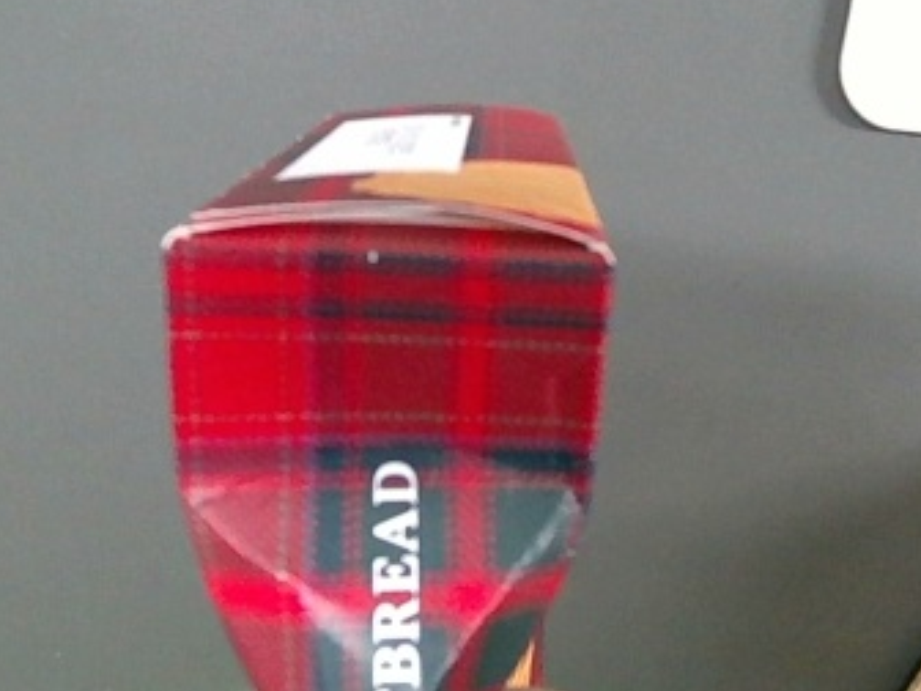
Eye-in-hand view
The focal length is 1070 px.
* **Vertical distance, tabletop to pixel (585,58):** 0 mm
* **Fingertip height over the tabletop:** 411 mm
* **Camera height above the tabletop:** 552 mm
